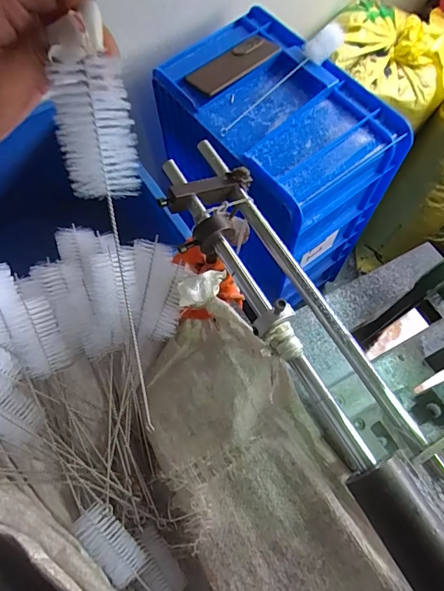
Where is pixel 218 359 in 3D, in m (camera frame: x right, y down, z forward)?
(-0.003, 0.067, 0.426)

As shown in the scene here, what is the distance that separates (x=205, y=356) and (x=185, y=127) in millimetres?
499

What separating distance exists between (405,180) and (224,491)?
0.989 meters

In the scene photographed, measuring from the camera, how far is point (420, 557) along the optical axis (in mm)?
269

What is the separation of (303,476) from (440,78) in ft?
3.129

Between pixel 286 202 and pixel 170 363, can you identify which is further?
pixel 286 202

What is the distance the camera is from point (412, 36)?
36.79 inches

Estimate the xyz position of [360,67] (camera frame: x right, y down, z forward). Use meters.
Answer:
(0.314, -0.519, 0.925)

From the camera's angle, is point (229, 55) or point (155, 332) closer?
point (155, 332)

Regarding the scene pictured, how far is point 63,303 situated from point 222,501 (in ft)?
0.817

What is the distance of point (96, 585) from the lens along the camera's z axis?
317 millimetres

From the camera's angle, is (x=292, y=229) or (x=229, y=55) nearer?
(x=292, y=229)

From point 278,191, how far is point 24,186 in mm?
544

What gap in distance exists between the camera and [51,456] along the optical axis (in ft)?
1.333

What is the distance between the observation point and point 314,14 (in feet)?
3.390

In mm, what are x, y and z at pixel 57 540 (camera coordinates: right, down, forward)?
(-137, 204, 339)

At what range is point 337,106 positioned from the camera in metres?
0.709

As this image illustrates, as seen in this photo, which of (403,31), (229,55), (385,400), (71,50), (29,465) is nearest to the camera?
(71,50)

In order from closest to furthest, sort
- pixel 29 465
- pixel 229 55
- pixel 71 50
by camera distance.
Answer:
pixel 71 50 → pixel 29 465 → pixel 229 55

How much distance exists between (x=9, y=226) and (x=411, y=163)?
39.57 inches

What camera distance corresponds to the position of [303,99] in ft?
2.327

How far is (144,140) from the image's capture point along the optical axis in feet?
3.839

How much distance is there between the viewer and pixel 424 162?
1033 millimetres
